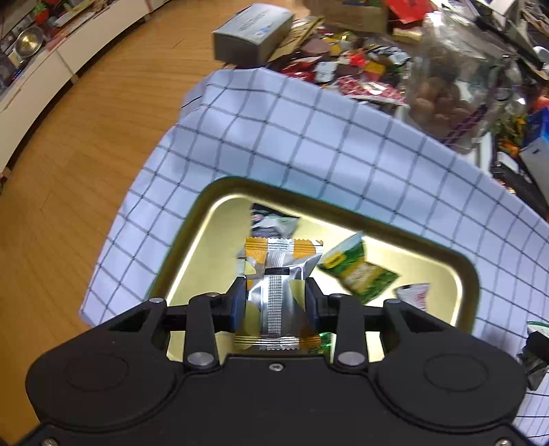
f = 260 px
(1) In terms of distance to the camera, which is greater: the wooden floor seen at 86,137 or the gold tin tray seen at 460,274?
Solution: wooden floor
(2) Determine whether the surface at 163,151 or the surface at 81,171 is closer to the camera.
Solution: surface at 163,151
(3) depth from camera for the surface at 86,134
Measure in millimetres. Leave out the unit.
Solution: 818
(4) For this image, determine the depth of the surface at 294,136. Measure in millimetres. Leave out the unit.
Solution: 259
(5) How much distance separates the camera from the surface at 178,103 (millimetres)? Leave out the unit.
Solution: 807
